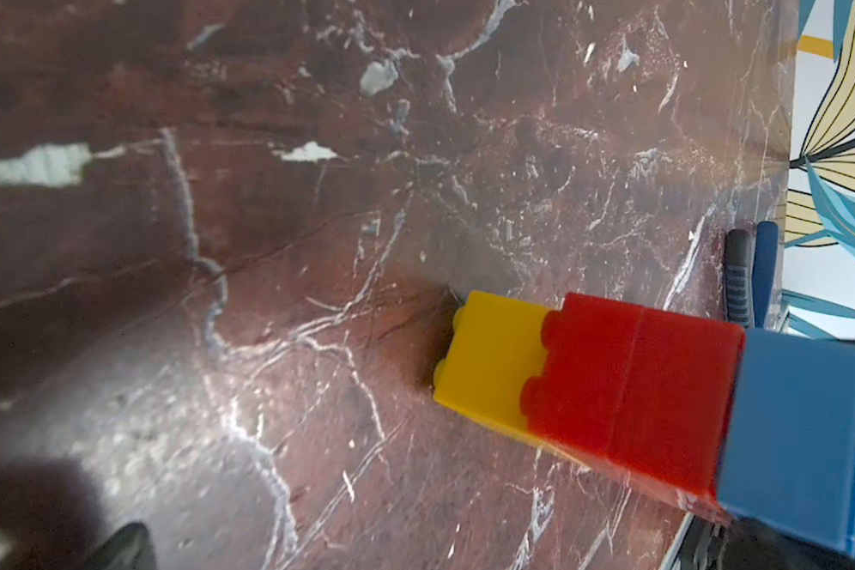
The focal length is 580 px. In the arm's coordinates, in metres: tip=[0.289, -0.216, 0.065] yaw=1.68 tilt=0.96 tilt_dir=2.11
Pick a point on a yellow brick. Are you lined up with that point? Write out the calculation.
Yellow brick: at (495, 356)
Where the gripper would land if it went straight down: (261, 449)
Error right in the image: about 0.057 m
Error up in the image: about 0.008 m
Image right, in the arm's axes = (cos(yaw), sin(yaw)) = (cos(1.68), sin(1.68)) = (-0.109, 0.994)
Image up, in the arm's axes = (-sin(yaw), cos(yaw)) = (-0.994, -0.109)
Move = error right * image right + error up * image up = 0.057 * (-0.109, 0.994) + 0.008 * (-0.994, -0.109) = (-0.014, 0.056) m
Goal = tip + move = (0.289, -0.216) + (-0.014, 0.056) = (0.275, -0.160) m
Distance to move = sqrt((-0.014)^2 + 0.056^2) = 0.058 m
Lined up (within 0.02 m)? 0.058 >= 0.02, so no
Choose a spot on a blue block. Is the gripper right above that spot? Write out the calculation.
Blue block: at (793, 452)
Where the gripper would land if it went straight down: (261, 449)
Error right in the image: about 0.043 m
Error up in the image: about 0.010 m
Image right, in the arm's axes = (cos(yaw), sin(yaw)) = (cos(1.68), sin(1.68)) = (-0.109, 0.994)
Image up, in the arm's axes = (-sin(yaw), cos(yaw)) = (-0.994, -0.109)
Move = error right * image right + error up * image up = 0.043 * (-0.109, 0.994) + 0.010 * (-0.994, -0.109) = (-0.015, 0.042) m
Goal = tip + move = (0.289, -0.216) + (-0.015, 0.042) = (0.274, -0.174) m
Distance to move = sqrt((-0.015)^2 + 0.042^2) = 0.045 m
Lined up (within 0.02 m)? 0.045 >= 0.02, so no
